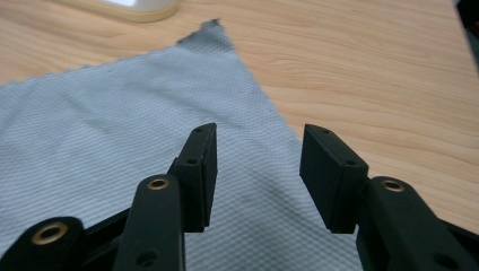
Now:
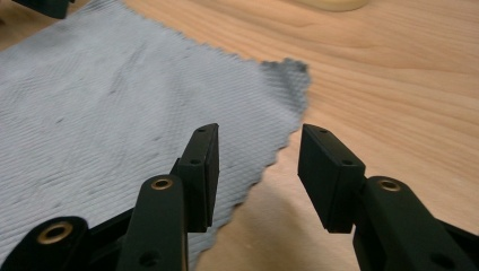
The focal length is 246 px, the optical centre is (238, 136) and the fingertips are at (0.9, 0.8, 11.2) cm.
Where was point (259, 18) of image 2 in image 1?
[72, 32]
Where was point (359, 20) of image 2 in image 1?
[162, 29]
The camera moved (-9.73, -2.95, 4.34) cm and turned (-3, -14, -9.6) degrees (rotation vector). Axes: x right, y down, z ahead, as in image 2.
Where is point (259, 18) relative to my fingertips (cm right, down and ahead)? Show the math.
In image 1: (72, 32)
Lens distortion: small
Corrected for the turn = (72, 32) rotated by (3, 14, 9.6) degrees = (163, 10)
Shift in x = 163 - 259 = -96 px
Pixels from centre = 163 - 238 = -75 px
Depth = (focal length * move right - pixels from centre * move ahead) / shift = (246 * (-9.73) - (-75) * 4.34) / (-96) = (-2393.58 - (-325.5)) / (-96) = -2068.08 / (-96) = 21.5 cm
Right of the camera = (x - centre x) * depth / focal length = (259 - 238) * 21.5 / 246 = 1.8 cm
Down from the camera = (y - centre y) * depth / focal length = (18 - 136) * 21.5 / 246 = -10.3 cm
Offset = (right, down, depth) - fingertips = (1.8, -10.3, 21.5) - (0.9, 0.8, 11.2) = (0.9, -11.1, 10.3) cm
Between the fingers? no
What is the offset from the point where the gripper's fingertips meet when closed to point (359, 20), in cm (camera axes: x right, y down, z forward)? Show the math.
In image 1: (162, 29)
Lens distortion: small
Corrected for the turn = (162, 29) rotated by (3, 14, 9.6) degrees = (243, 11)
Shift in x = 243 - 359 = -116 px
Pixels from centre = 243 - 238 = 5 px
Depth = (focal length * move right - pixels from centre * move ahead) / shift = (246 * (-9.73) - 5 * 4.34) / (-116) = (-2393.58 - 21.7) / (-116) = -2415.28 / (-116) = 20.8 cm
Right of the camera ≈ 10.4 cm
Down from the camera ≈ -9.9 cm
Offset = (right, down, depth) - fingertips = (10.4, -9.9, 20.8) - (0.9, 0.8, 11.2) = (9.5, -10.7, 9.6) cm
Between the fingers? no
